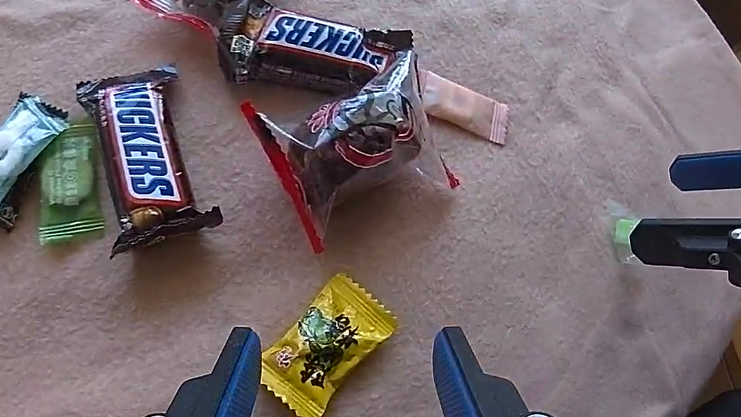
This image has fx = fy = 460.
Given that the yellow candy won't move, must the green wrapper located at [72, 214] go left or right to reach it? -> Right.
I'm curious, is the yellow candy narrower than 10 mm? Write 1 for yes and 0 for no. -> 0
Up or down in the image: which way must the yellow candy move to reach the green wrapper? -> Up.
